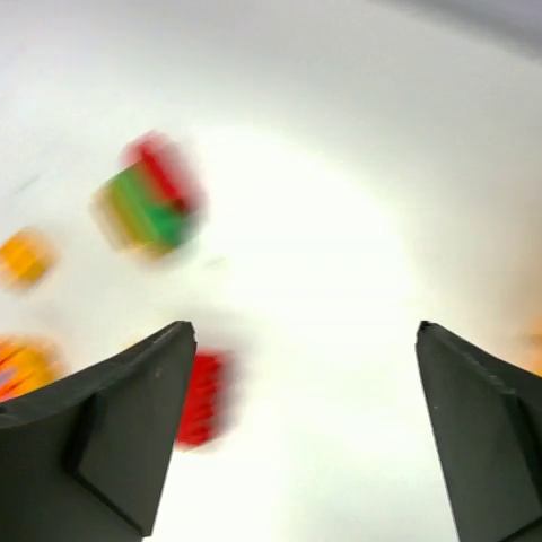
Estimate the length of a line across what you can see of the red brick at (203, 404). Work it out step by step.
True span ≈ 6.2 cm
Opposite edges: (194, 446), (216, 351)
Span in the image = sqrt((216 - 194)^2 + (446 - 351)^2) = 98 px
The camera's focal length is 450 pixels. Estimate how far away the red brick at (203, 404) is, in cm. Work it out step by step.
Distance = focal length * true span / span in the image = 450 * 6.2 / 98 = 28.5 cm
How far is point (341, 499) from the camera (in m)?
0.295
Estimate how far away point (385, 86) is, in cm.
35.0
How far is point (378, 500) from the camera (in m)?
0.291
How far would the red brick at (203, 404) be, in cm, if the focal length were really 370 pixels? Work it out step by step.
Distance = focal length * true span / span in the image = 370 * 6.2 / 98 = 23.4 cm
